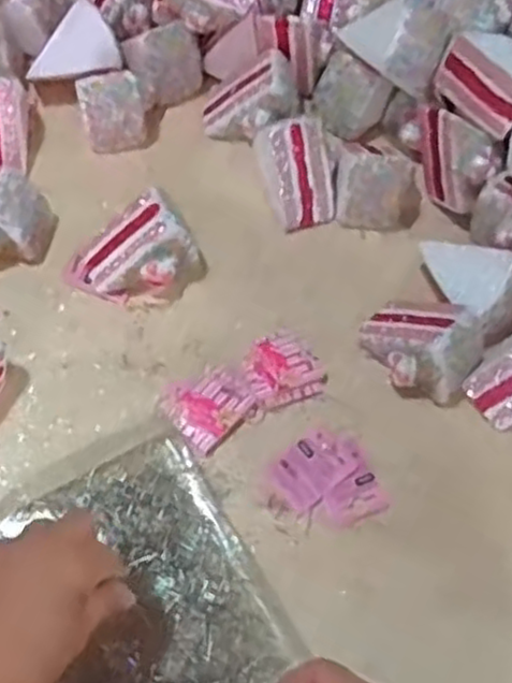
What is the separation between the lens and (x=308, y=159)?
0.673 meters

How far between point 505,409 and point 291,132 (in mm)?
289

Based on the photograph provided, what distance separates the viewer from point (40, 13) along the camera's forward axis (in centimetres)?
72.8

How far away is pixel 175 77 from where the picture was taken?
2.369 feet

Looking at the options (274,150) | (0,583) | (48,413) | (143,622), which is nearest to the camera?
(0,583)

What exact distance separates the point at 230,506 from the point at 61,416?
0.150 meters

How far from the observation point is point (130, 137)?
2.321 feet

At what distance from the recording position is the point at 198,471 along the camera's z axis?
0.578 meters

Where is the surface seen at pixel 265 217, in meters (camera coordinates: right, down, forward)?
(0.008, -0.111, 0.690)

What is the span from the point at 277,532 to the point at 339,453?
0.255ft

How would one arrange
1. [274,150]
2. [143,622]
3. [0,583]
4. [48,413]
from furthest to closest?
[274,150], [48,413], [143,622], [0,583]

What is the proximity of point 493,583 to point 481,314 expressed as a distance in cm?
20.6

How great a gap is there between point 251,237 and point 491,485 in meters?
0.286

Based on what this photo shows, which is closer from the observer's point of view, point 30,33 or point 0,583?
point 0,583

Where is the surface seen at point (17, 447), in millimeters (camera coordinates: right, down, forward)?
(-183, 81, 581)

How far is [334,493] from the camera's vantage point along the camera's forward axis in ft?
1.908

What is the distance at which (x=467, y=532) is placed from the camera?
598 mm

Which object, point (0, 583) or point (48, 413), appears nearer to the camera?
point (0, 583)

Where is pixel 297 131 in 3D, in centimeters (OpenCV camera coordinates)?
(3.6, -18.0, 66.7)

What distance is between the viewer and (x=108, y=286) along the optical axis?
2.076 feet

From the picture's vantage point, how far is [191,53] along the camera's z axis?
718 mm

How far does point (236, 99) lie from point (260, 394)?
28.9 centimetres

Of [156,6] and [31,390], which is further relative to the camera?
[156,6]
